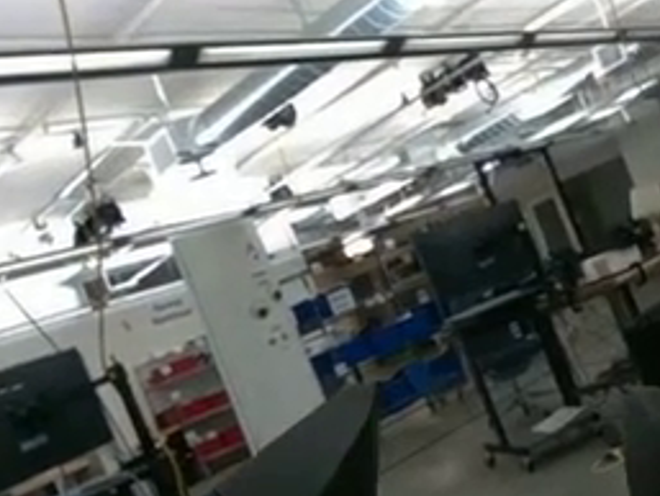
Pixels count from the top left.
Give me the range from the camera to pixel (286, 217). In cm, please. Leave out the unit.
551.9
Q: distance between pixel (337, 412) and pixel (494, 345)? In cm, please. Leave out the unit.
480.2
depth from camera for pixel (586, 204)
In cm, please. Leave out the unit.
500.1
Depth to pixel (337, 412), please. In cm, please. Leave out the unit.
9.4
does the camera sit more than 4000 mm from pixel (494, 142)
yep
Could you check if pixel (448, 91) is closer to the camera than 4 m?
nope
